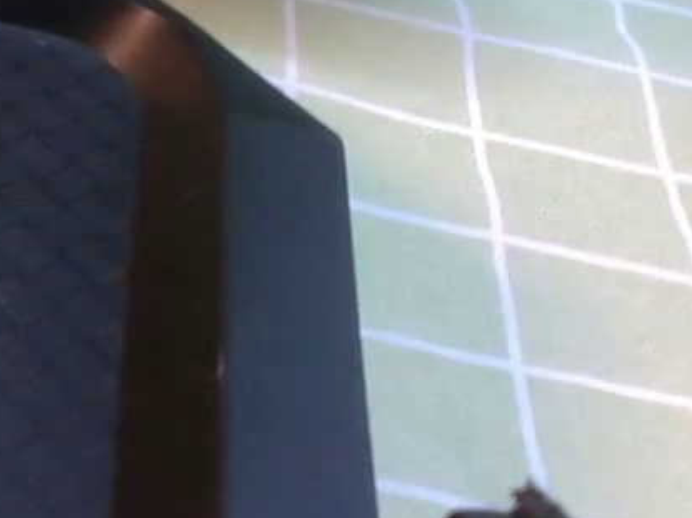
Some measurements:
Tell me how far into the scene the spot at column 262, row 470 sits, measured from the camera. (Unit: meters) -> 0.246
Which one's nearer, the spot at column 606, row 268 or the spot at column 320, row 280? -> spot at column 320, row 280
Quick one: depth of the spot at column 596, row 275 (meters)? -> 0.355
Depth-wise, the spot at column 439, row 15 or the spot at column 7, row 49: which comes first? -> spot at column 7, row 49
